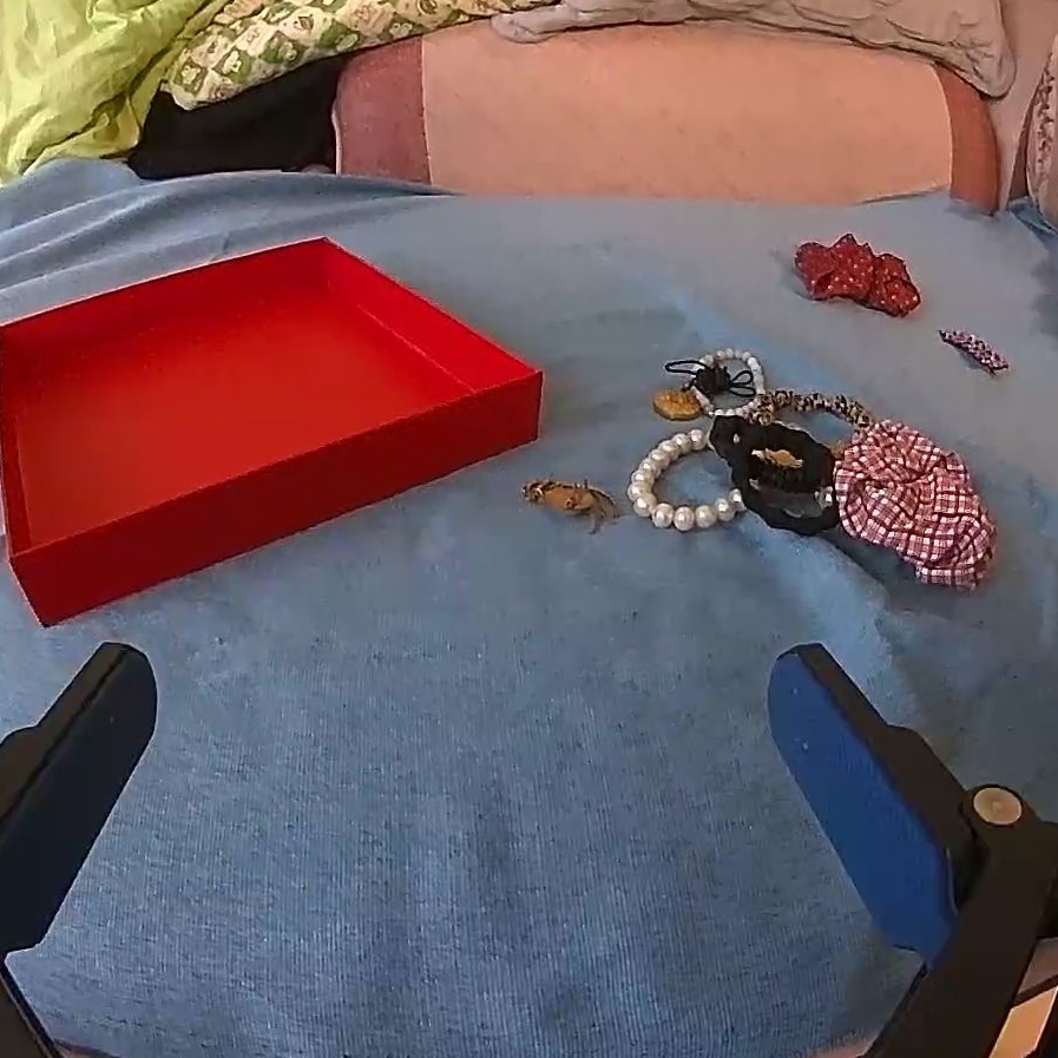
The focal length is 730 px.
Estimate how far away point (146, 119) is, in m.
0.73
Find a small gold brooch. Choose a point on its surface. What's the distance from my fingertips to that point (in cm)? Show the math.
Where the fingertips would meet: pixel (464, 628), depth ≈ 13.1 cm
Small gold brooch: pixel (571, 498), depth ≈ 29.4 cm
Ahead = object depth − fingertip depth = 29.4 − 13.1 = 16.3 cm
Right of the fingertips ≈ 4.3 cm
Down from the fingertips ≈ -1.1 cm
Total distance = √(ahead² + right² + down²) = √(16.3² + 4.3² + (-1.1)²) = 16.9 cm
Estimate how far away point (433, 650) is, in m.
0.23
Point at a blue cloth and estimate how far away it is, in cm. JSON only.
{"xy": [424, 832], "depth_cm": 18.2}
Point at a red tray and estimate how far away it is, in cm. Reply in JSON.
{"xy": [235, 407], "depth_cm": 36.1}
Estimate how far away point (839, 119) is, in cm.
68.4
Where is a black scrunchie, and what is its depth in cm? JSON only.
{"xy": [783, 478], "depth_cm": 28.7}
